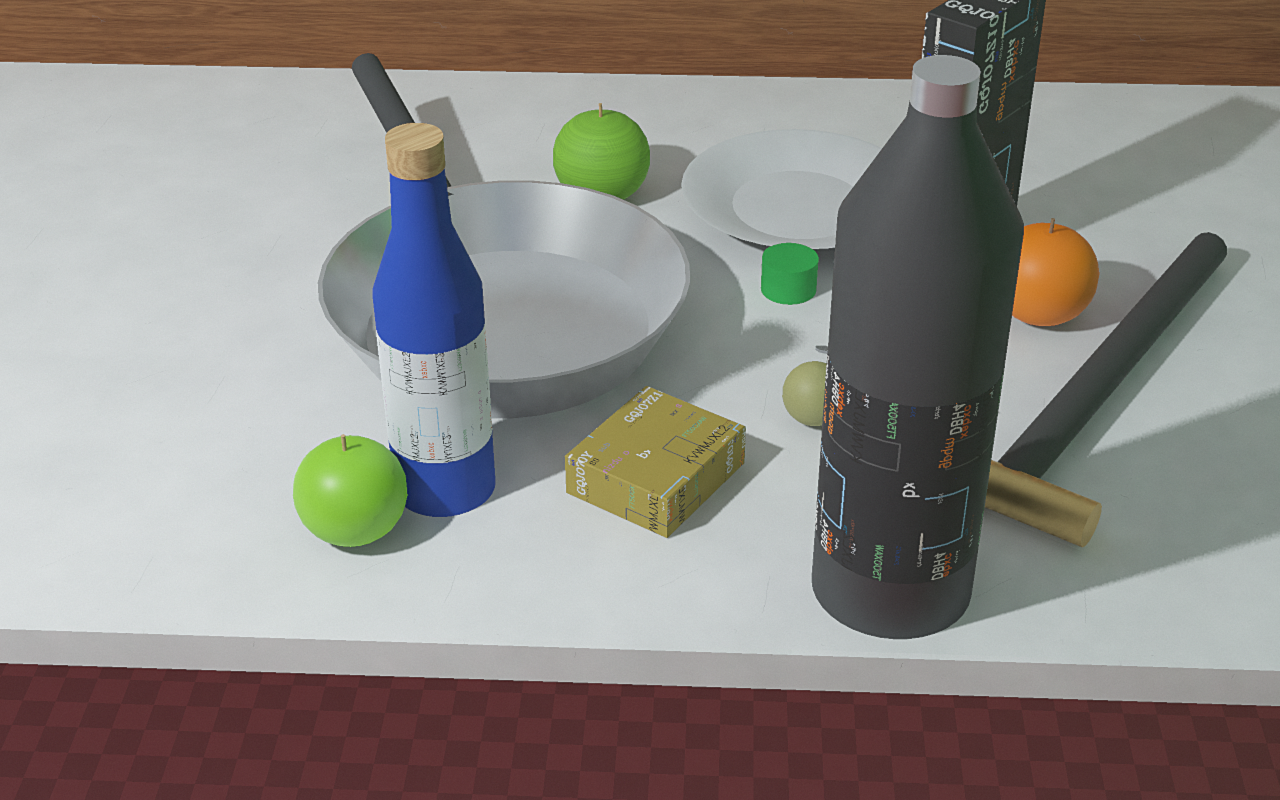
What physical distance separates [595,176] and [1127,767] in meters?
0.834

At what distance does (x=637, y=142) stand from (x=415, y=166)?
0.392 metres

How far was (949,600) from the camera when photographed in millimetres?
954

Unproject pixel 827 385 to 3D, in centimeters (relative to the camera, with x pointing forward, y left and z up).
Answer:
(90.8, -9.4, 0.7)

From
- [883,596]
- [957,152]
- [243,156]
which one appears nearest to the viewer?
[957,152]

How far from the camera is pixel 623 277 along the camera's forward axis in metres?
1.233

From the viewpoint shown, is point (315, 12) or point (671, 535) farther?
point (315, 12)

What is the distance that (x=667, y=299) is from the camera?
3.857 ft

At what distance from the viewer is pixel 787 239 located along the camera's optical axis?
1269 millimetres

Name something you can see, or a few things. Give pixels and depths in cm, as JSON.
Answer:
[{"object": "plate", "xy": [777, 184], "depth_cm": 133.7}, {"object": "ball", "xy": [805, 392], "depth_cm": 108.4}]

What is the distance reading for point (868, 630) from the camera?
96.1cm

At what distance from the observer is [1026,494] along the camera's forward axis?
40.11 inches

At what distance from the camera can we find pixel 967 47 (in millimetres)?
1128

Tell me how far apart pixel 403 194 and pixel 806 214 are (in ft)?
1.455

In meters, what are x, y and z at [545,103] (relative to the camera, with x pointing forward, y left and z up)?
(1.450, 0.076, 0.238)

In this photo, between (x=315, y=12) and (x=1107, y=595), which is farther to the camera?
(x=315, y=12)

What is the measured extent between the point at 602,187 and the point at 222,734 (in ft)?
2.523

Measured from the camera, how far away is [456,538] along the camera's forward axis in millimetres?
1026
